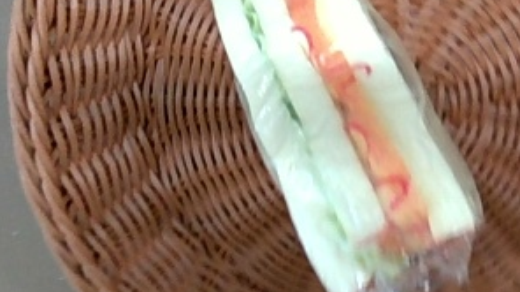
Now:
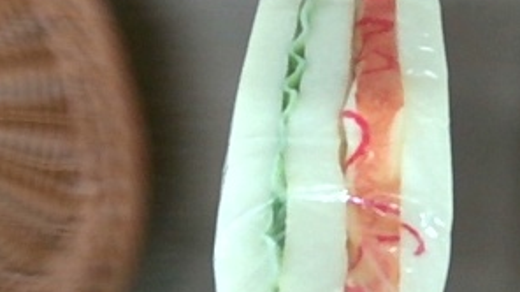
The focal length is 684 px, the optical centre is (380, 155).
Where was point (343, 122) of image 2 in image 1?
moved
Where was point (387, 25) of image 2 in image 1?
moved
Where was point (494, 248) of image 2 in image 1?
out of view
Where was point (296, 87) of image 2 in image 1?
moved
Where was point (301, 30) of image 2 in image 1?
moved
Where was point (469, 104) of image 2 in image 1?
out of view
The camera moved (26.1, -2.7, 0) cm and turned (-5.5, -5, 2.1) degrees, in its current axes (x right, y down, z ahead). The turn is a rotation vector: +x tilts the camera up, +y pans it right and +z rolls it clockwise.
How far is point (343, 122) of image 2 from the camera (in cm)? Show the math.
Match in image 1: it moved, so can't triangulate
Depth by eye: about 13.8 cm
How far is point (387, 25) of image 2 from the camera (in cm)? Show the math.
Match in image 1: it moved, so can't triangulate
Depth by eye: about 15.3 cm
